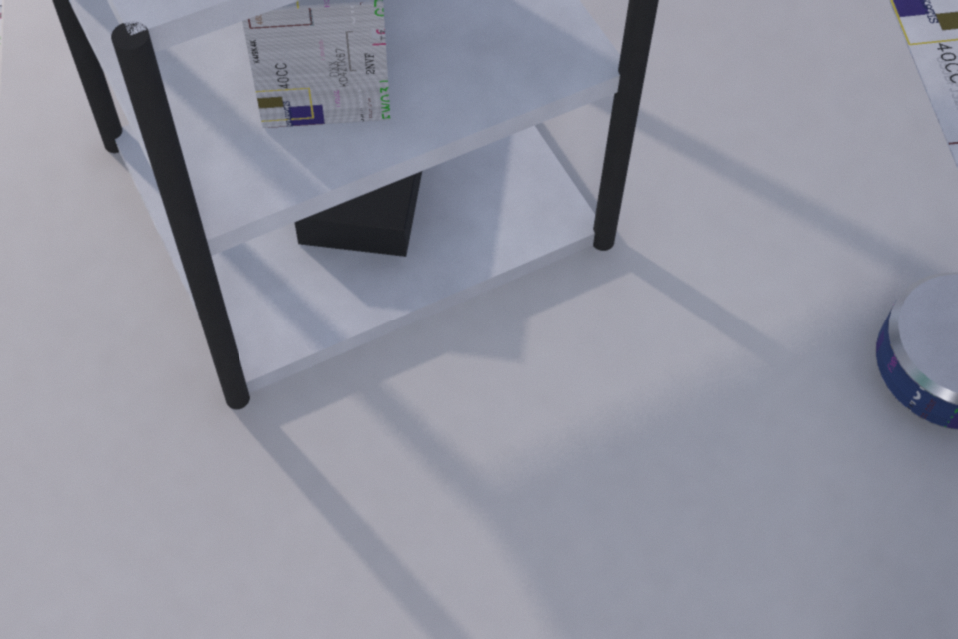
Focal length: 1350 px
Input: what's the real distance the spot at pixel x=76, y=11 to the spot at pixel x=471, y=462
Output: 309 mm
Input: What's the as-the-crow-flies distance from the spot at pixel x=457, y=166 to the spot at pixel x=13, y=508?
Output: 315 mm
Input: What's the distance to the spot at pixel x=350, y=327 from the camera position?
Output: 748 mm
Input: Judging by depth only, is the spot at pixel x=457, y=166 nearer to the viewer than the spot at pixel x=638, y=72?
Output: no
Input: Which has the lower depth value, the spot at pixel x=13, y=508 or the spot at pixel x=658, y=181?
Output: the spot at pixel x=13, y=508
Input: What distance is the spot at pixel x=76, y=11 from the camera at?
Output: 684 mm
